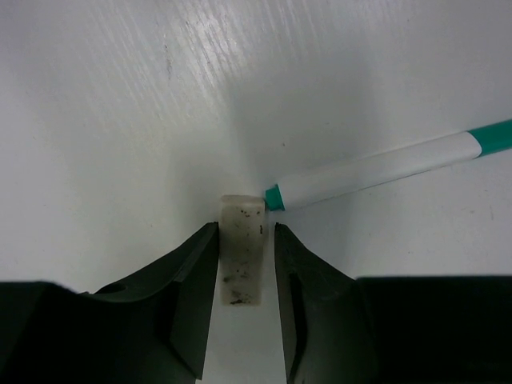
width across the little grey-beige block: 2.0 cm
length estimate for the little grey-beige block: 5.3 cm
the teal pen depth: 14.0 cm
distance from camera to the little grey-beige block: 14.2 cm
